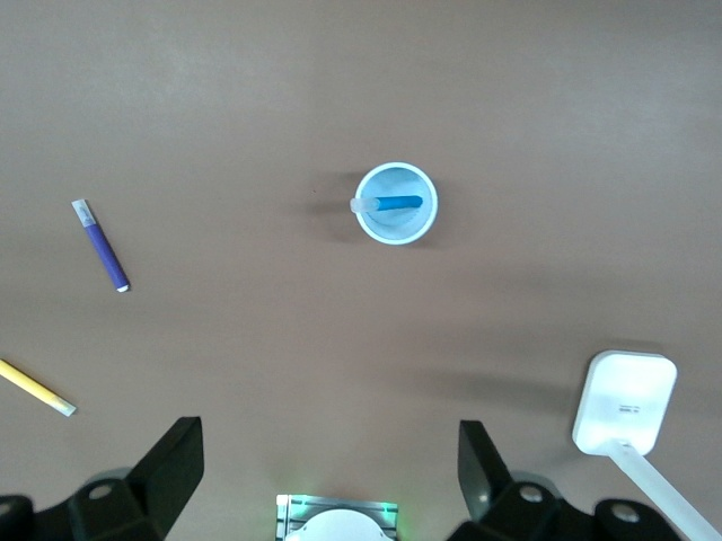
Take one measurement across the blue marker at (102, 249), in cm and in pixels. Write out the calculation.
Real size: about 13.4 cm
Edges: (77, 200), (125, 291)
Size in pixels = sqrt((125 - 77)^2 + (291 - 200)^2) = 103 px
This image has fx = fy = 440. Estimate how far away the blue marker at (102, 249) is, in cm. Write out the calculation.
Distance = focal length * real size / size in pixels = 440 * 13.4 / 103 = 57.2 cm
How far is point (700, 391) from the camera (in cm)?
64.6
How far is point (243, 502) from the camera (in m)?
0.706
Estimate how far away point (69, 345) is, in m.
0.634
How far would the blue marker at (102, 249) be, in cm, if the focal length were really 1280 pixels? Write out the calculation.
Distance = focal length * real size / size in pixels = 1280 * 13.4 / 103 = 166.5 cm
